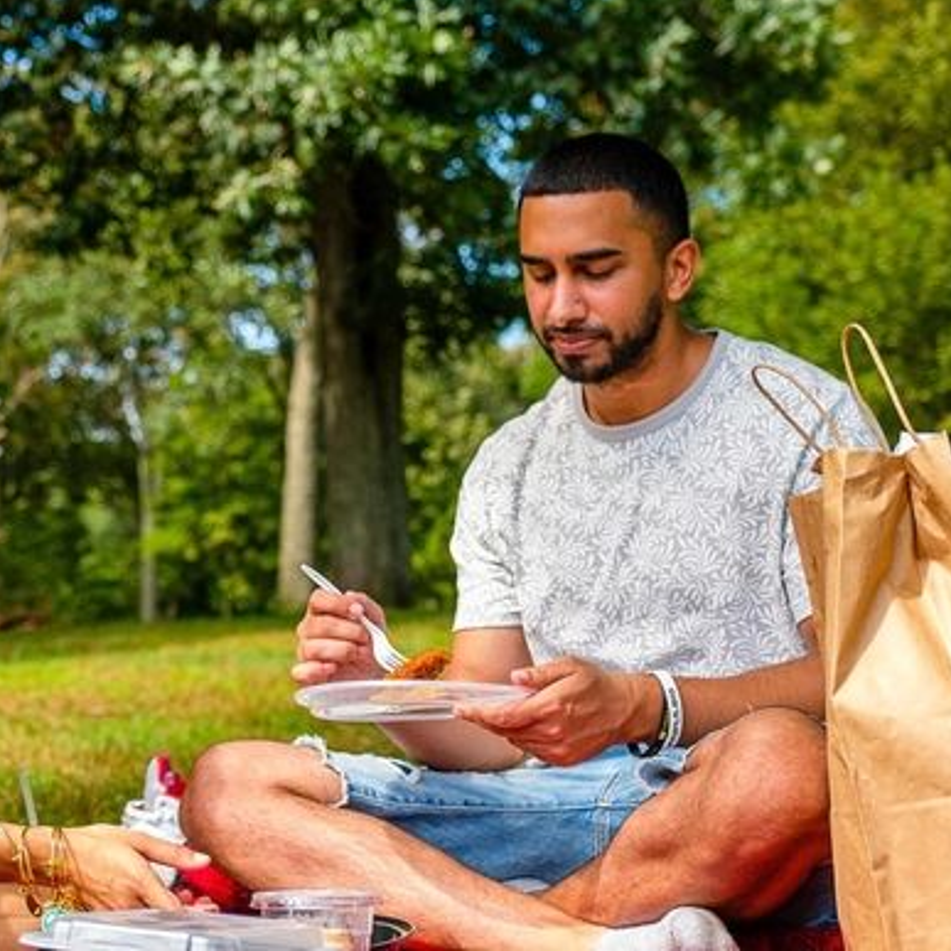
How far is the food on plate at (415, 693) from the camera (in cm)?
345.3
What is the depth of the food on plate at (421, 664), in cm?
400.8
